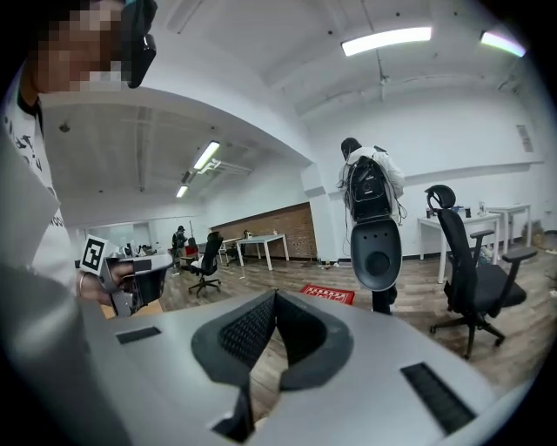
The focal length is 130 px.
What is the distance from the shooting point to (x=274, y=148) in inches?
70.02

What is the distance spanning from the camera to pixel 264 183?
3.577m

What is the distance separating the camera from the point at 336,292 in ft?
2.507

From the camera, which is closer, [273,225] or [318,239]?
[318,239]

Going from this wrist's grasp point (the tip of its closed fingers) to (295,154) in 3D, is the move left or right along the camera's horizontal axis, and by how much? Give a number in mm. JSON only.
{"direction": "right", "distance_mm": 313}

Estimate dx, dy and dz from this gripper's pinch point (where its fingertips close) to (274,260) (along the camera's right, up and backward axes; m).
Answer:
(-0.070, -0.922, -3.606)

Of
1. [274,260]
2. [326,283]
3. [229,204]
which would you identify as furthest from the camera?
[229,204]

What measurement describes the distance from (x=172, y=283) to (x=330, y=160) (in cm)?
461.9

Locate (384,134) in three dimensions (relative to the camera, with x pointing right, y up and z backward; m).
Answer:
(1.908, 1.636, -1.672)

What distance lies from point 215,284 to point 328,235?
2.566 metres

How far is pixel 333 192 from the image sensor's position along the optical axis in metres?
2.437

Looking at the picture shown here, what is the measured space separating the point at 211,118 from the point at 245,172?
2893 mm

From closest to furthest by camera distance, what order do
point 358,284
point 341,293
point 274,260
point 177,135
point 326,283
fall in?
point 341,293, point 358,284, point 326,283, point 177,135, point 274,260

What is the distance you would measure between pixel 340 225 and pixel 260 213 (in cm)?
221.8

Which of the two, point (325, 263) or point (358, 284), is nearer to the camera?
point (358, 284)

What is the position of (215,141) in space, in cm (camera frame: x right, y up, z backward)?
(-124.3, 170.3, -223.3)

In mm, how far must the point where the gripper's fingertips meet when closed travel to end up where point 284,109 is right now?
2713

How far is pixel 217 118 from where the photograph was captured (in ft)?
3.334

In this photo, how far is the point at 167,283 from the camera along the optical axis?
8.672 ft

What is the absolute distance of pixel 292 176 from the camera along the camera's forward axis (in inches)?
118.22

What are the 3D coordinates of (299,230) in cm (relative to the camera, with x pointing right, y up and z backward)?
(55.5, -10.4, -320.1)

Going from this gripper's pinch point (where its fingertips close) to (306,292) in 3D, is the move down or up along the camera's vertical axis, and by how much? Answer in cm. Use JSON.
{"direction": "down", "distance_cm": 40.9}

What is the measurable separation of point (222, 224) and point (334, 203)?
175.62 inches

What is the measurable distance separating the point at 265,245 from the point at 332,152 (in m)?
2.409

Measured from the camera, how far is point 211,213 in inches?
224.84

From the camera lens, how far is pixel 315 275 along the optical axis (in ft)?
7.397

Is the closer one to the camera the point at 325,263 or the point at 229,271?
the point at 325,263
